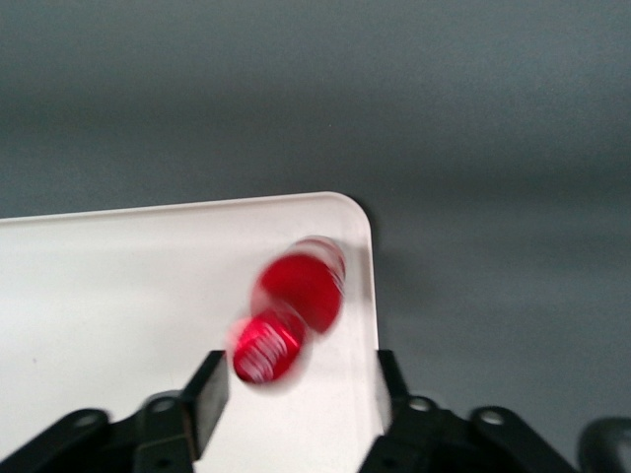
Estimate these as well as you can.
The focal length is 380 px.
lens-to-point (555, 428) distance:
31.9cm.
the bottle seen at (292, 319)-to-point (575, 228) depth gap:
15.8cm.
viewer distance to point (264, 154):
31.1cm.
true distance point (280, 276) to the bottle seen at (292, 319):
4.7cm.
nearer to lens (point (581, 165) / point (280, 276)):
Point (280, 276).
